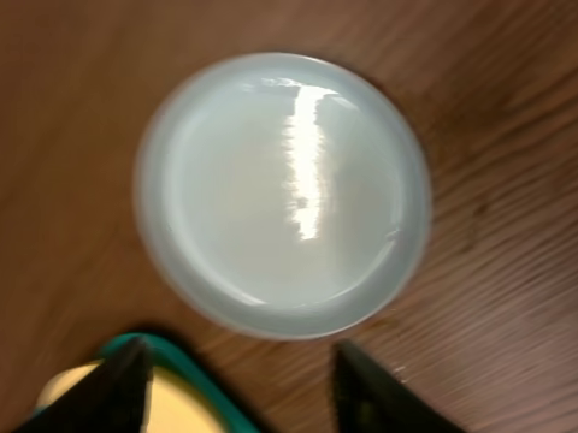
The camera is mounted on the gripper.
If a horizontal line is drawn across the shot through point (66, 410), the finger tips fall above it.
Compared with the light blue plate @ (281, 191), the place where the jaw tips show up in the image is lower.
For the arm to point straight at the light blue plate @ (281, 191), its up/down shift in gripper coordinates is 2.4 centimeters down.
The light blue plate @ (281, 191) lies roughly 17.8 centimeters from the fingertips.
